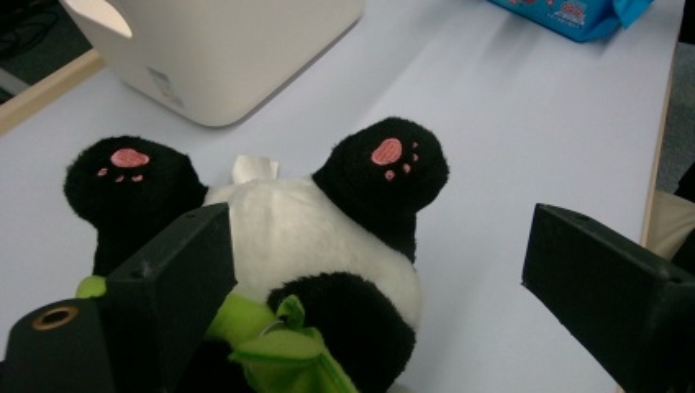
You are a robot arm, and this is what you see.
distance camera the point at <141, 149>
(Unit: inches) The depth is 5.7 inches.
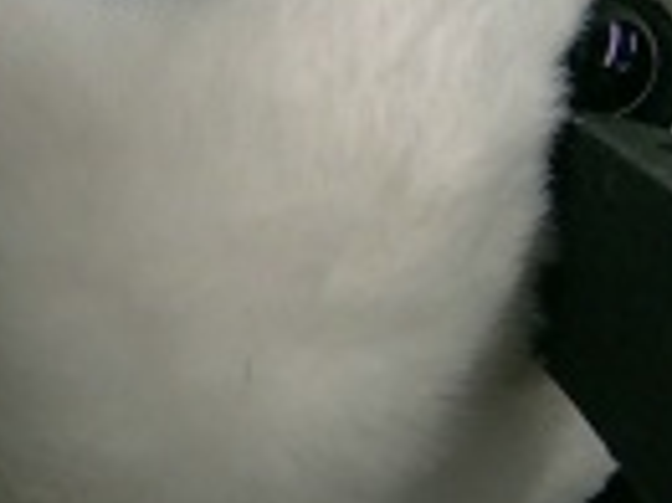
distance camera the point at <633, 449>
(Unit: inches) The depth is 3.4 inches.
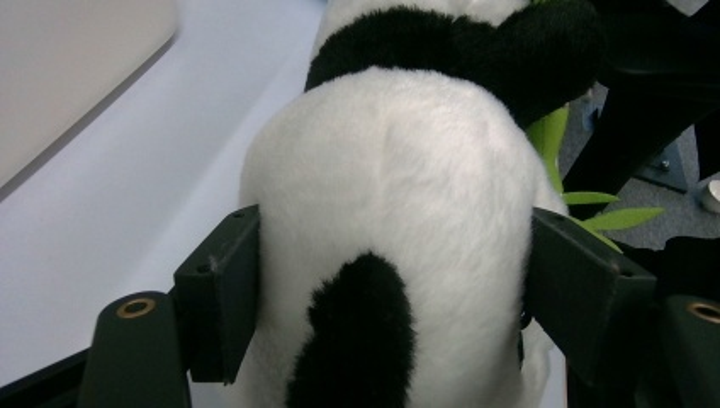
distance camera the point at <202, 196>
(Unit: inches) The depth is 8.7 inches.
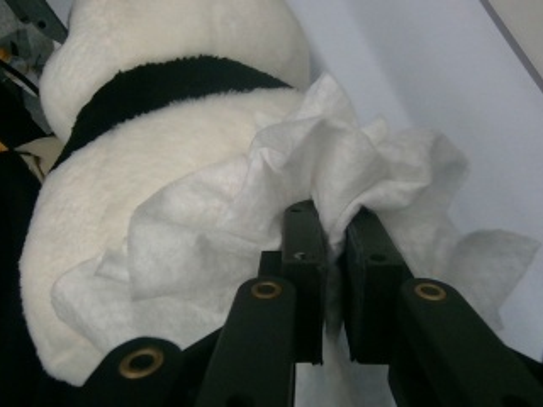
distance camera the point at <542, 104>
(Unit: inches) The depth is 8.8 inches.
